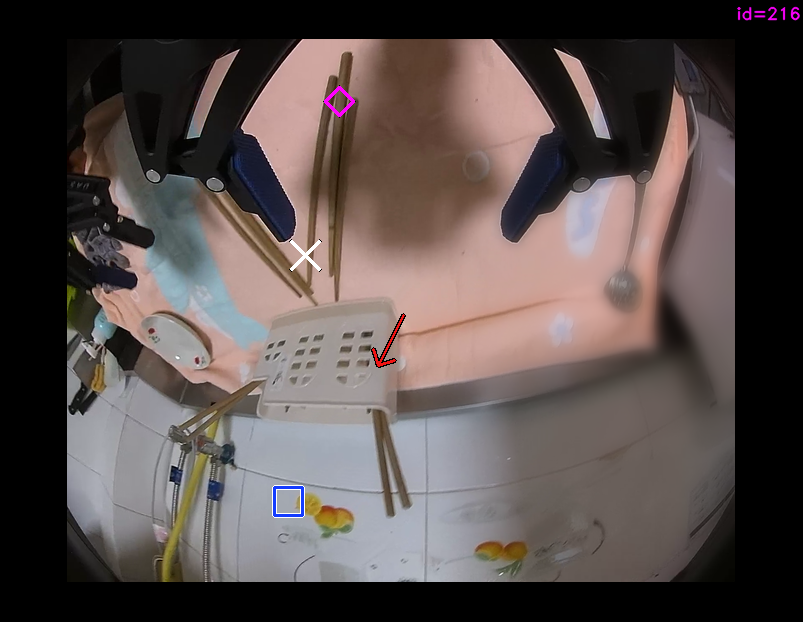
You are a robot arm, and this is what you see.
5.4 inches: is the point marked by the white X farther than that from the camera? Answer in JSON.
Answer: {"answer": true}
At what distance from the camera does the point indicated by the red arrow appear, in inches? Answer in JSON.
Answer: {"answer_in": 10.3}
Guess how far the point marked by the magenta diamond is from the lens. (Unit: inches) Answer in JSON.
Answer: {"answer_in": 5.9}
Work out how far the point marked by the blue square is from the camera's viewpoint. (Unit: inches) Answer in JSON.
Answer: {"answer_in": 11.5}
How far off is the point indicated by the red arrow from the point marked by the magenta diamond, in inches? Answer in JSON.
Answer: {"answer_in": 9.9}
